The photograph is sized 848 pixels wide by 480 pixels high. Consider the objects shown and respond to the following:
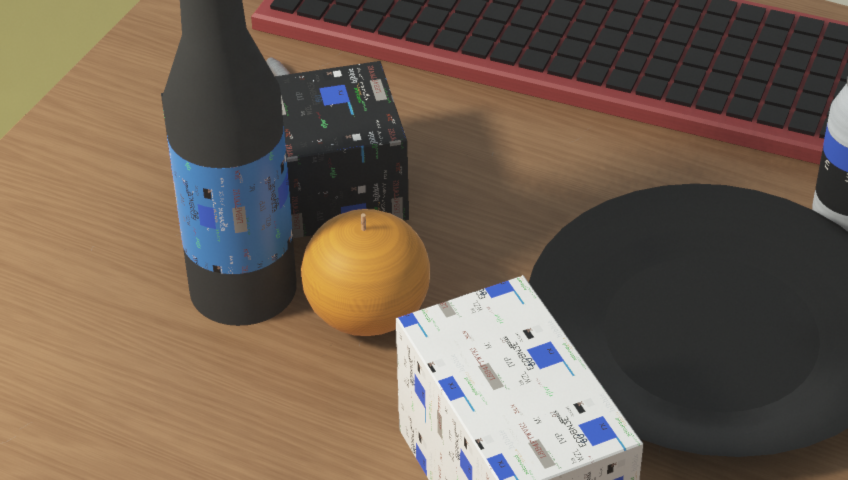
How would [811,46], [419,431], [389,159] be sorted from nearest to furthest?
[419,431]
[389,159]
[811,46]

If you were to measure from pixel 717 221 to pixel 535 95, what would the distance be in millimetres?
160

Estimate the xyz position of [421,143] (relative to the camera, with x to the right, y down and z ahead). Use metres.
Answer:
(-0.002, -0.059, 1.110)

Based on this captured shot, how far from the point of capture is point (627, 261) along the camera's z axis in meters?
1.024

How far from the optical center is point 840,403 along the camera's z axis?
3.069ft

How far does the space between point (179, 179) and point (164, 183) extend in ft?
0.482

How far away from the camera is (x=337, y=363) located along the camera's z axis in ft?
3.215

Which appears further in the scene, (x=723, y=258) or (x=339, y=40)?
(x=339, y=40)

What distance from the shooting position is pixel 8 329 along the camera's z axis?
1.001 meters

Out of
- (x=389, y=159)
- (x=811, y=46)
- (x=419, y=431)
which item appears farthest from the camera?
(x=811, y=46)

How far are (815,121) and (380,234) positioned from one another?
29.8 cm

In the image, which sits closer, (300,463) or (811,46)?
(300,463)

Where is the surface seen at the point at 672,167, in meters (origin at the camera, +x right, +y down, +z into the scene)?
(0.149, -0.043, 1.092)

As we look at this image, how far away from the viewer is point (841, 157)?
1013mm

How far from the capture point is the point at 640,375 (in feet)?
3.169

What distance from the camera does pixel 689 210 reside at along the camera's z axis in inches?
41.03

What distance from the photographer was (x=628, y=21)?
1169 mm

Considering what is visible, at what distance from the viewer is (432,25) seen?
117.0cm

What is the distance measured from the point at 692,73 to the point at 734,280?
0.555ft

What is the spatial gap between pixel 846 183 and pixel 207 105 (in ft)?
1.201

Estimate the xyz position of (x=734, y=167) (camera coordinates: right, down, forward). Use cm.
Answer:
(18.6, -4.3, 109.1)

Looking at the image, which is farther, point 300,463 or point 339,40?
point 339,40

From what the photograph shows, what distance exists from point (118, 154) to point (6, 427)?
218 mm
